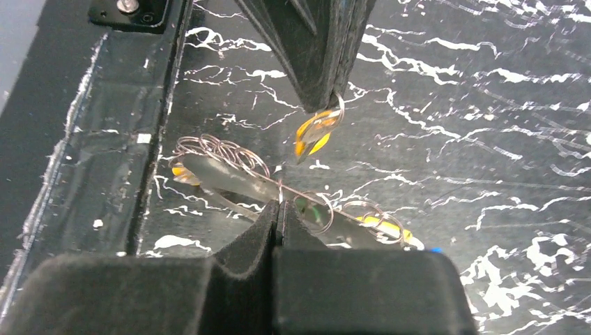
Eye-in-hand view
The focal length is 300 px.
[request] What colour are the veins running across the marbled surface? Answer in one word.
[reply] White
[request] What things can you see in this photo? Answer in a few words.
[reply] Dark gripper parts, thin tangled wire, a long object with yellow parts, a marbled surface
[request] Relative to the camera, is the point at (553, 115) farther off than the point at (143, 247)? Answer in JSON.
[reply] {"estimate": true}
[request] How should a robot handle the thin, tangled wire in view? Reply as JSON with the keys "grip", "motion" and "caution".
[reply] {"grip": "light pinch", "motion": "lift slowly", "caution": "avoid snagging or pulling the loops tight"}
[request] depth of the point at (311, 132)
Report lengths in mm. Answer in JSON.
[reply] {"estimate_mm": 157}
